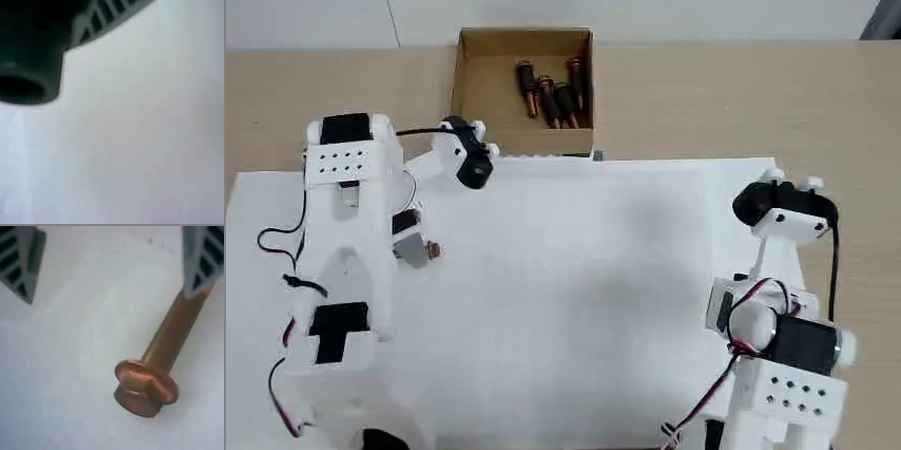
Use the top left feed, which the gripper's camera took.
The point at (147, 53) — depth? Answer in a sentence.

The camera is separated from the point at (147, 53) by 8.3 in.

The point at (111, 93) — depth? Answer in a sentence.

The camera is separated from the point at (111, 93) by 8.5 in.

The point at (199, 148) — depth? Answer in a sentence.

The camera is separated from the point at (199, 148) by 8.1 in.

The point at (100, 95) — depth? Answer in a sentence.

The camera is separated from the point at (100, 95) by 8.5 in.

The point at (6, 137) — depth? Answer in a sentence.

The camera is separated from the point at (6, 137) by 8.9 in.

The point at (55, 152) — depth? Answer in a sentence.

The camera is separated from the point at (55, 152) by 8.7 in.

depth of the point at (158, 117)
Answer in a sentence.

The point at (158, 117) appears at a camera distance of 8.3 in.

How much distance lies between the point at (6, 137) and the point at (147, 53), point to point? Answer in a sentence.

The distance separating the point at (6, 137) and the point at (147, 53) is roughly 6.6 in.

